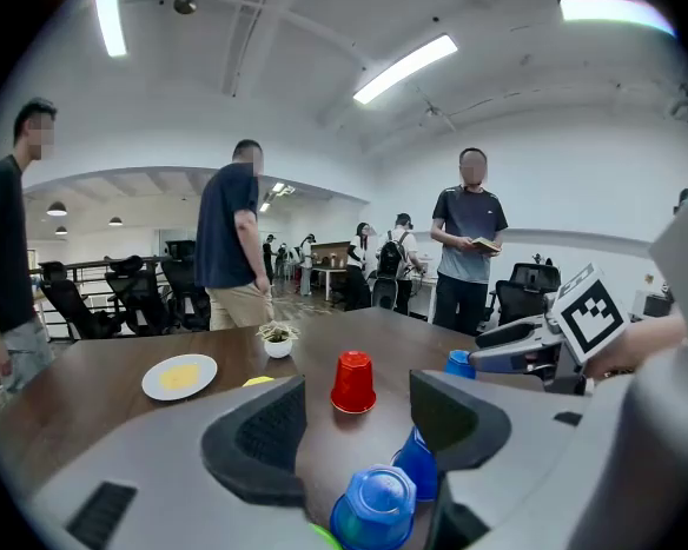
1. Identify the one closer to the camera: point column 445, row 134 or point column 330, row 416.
point column 330, row 416
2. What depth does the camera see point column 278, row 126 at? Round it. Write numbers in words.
two hundred twenty-one centimetres
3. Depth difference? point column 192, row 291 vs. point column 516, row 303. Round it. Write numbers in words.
fifty-two centimetres
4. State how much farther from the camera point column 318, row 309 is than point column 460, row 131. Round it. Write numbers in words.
one hundred forty-four centimetres
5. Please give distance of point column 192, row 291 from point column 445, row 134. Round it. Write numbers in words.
three hundred seventy-four centimetres
